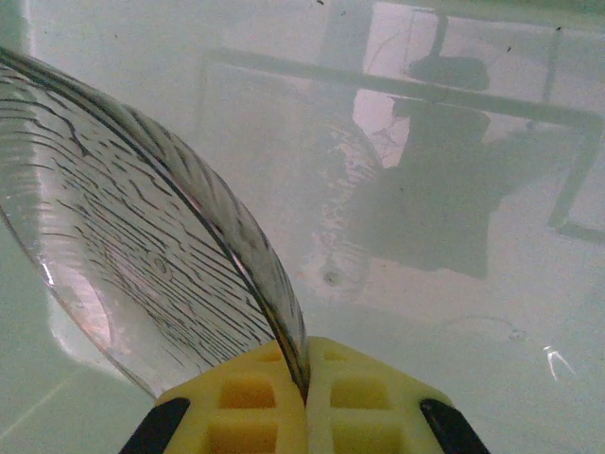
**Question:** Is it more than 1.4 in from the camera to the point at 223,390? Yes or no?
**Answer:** Yes

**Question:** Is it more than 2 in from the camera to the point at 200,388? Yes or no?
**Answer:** Yes

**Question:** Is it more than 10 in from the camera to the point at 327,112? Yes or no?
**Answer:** No

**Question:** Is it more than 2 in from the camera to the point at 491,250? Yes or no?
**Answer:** Yes

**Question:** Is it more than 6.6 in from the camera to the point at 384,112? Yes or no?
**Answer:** No

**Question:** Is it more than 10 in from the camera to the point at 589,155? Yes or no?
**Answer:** No

